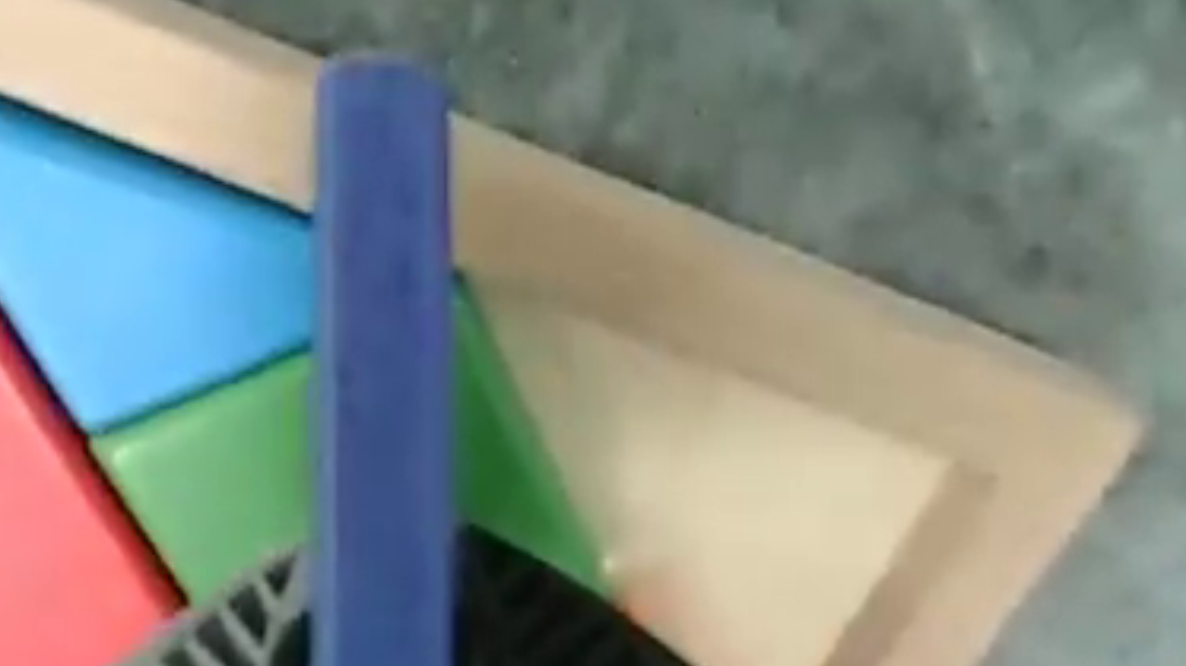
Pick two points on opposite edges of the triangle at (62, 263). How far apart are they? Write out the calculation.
Actual size ~ 2.0 cm
Endpoints: (29, 350), (110, 140)
Apparent size = sqrt((110 - 29)**2 + (350 - 140)**2) = 225 px
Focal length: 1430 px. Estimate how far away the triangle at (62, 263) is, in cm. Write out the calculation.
Distance from the camera = focal length * actual size / apparent size = 1430 * 2.0 / 225 = 12.7 cm
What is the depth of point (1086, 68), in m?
0.124
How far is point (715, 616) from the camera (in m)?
0.147
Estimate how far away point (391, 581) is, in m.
0.102
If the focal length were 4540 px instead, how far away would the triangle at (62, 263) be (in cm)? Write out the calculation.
Distance from the camera = focal length * actual size / apparent size = 4540 * 2.0 / 225 = 40.4 cm
